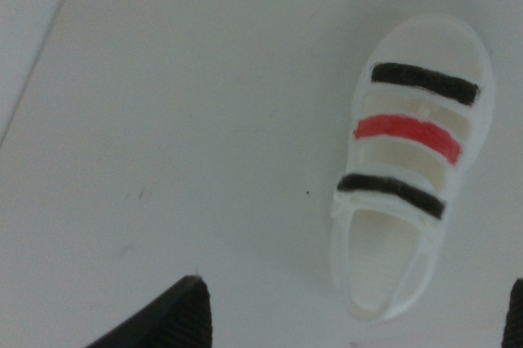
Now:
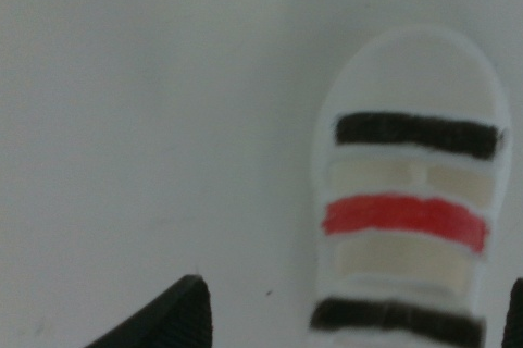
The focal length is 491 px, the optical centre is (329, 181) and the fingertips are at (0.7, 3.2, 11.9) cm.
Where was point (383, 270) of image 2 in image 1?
[388, 161]
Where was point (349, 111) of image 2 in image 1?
[383, 61]
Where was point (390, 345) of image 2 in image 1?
[385, 204]
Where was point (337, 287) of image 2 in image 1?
[358, 169]
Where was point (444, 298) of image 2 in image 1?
[424, 184]
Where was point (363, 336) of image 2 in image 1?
[369, 196]
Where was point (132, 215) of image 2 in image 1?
[220, 122]
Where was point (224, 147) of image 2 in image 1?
[293, 82]
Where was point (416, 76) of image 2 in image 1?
[432, 46]
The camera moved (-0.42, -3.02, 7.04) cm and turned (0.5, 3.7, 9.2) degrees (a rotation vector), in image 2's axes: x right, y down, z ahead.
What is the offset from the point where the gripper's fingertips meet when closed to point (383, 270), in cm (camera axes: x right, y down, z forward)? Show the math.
In image 1: (388, 161)
Lens distortion: small
Corrected for the turn = (388, 161) rotated by (-0.5, -3.7, -9.2) degrees = (353, 159)
Disparity in y = 159 - 270 = -111 px
Pixels from centre = 159 - 181 = -22 px
Depth = (focal length * move down - pixels from centre * move ahead) / disparity = (491 * (-3.02) - (-22) * 7.04) / (-111) = (-1482.82 - (-154.88)) / (-111) = -1327.94 / (-111) = 12.0 cm
Right of the camera = (x - centre x) * depth / focal length = (383 - 329) * 12.0 / 491 = 1.3 cm
Down from the camera = (y - centre y) * depth / focal length = (270 - 181) * 12.0 / 491 = 2.2 cm
From the fingertips = (right, down, depth) - fingertips = (1.3, 2.2, 12.0) - (0.7, 3.2, 11.9) = (0.6, -1.0, 0.1) cm
Between the fingers? yes
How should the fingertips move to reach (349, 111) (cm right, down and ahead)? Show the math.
In image 1: (383, 61)
Lens distortion: small
Corrected for the turn = (383, 61) rotated by (-0.5, -3.7, -9.2) degrees = (332, 61)
Disparity in y = 61 - 111 = -50 px
Pixels from centre = 61 - 181 = -120 px
Depth = (focal length * move down - pixels from centre * move ahead) / disparity = (491 * (-3.02) - (-120) * 7.04) / (-50) = (-1482.82 - (-844.8)) / (-50) = -638.02 / (-50) = 12.8 cm
Right of the camera = (x - centre x) * depth / focal length = (349 - 329) * 12.8 / 491 = 0.5 cm
Down from the camera = (y - centre y) * depth / focal length = (111 - 181) * 12.8 / 491 = -1.8 cm
From the fingertips = (right, down, depth) - fingertips = (0.5, -1.8, 12.8) - (0.7, 3.2, 11.9) = (-0.2, -5.0, 0.9) cm
Between the fingers? no
